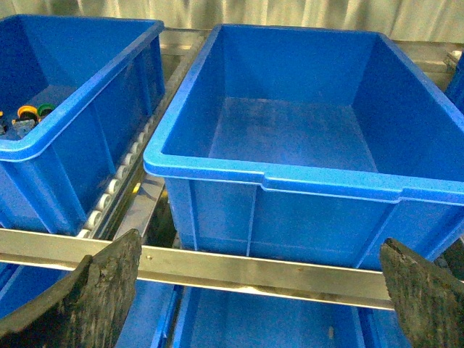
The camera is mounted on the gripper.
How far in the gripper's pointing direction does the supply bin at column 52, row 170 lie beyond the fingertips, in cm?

Around 21.7 cm forward.

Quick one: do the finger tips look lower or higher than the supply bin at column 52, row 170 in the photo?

In the photo, the finger tips appear lower than the supply bin at column 52, row 170.

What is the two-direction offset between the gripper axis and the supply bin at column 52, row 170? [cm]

You'd move 21.8 cm left and 8.9 cm down.

